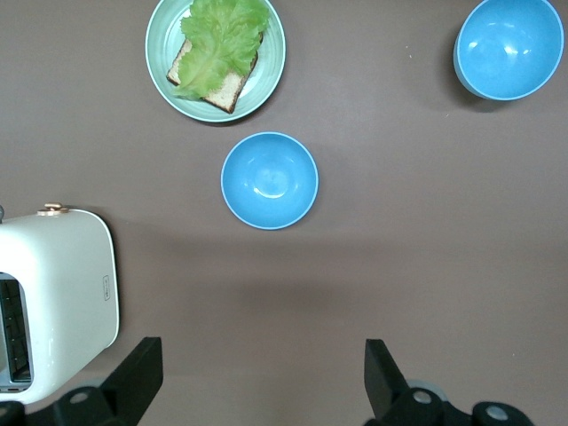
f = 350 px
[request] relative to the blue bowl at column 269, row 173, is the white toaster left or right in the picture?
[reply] left
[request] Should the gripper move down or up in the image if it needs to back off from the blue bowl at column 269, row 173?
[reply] down
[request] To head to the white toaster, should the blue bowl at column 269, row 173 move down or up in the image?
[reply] down
